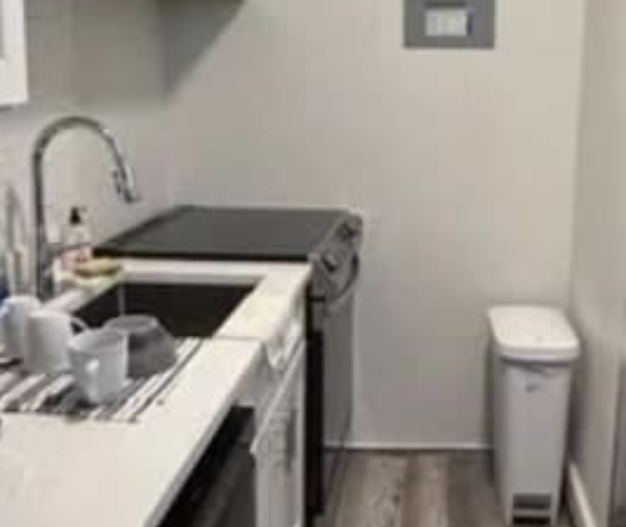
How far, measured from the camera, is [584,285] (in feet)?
9.57

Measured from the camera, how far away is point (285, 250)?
8.28 feet

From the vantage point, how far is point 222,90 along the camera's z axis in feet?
10.7

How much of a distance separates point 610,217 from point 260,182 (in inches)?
52.7

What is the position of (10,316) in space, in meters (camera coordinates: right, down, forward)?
(-0.52, 0.09, 1.63)

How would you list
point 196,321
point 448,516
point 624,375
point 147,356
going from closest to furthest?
point 147,356 → point 624,375 → point 196,321 → point 448,516

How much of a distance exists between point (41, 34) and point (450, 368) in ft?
6.22

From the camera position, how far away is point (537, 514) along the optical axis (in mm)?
2930

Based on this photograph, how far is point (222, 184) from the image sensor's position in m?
3.33

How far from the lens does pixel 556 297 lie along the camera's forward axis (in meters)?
3.24

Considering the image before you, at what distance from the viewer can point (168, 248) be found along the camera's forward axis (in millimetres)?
2563

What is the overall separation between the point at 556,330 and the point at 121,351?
1.83 metres

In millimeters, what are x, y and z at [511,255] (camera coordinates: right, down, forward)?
(734, -32, 3237)

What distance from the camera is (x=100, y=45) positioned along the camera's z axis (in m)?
2.62

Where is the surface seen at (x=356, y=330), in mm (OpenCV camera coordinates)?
(170, 246, 3369)

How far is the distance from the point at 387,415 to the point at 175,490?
90.4 inches

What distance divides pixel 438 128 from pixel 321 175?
0.46 meters

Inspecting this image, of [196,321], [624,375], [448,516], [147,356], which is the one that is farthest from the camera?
[448,516]

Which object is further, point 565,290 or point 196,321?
point 565,290

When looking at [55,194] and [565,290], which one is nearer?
[55,194]

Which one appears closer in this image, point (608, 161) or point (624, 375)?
point (624, 375)

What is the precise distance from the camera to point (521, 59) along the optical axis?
121 inches

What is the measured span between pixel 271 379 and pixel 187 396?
1.59ft
